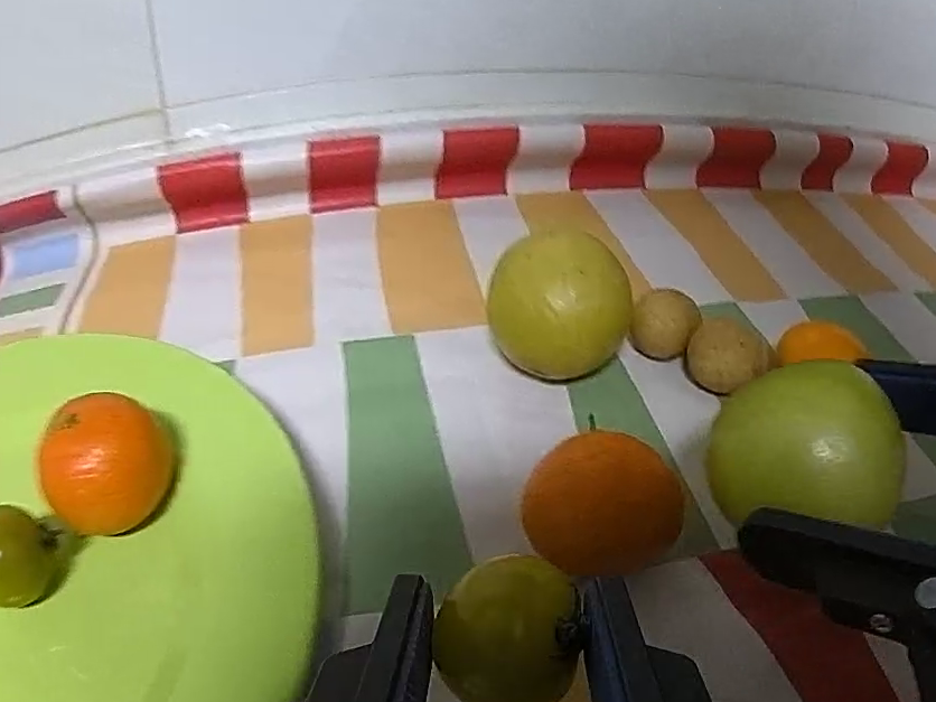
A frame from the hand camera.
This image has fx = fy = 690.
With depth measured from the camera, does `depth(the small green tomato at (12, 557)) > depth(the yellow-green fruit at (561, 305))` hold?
no

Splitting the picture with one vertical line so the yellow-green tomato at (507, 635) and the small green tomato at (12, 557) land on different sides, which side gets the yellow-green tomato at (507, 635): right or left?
right

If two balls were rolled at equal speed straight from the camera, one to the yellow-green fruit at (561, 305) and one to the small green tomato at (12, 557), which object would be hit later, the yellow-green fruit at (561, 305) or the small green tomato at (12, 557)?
the yellow-green fruit

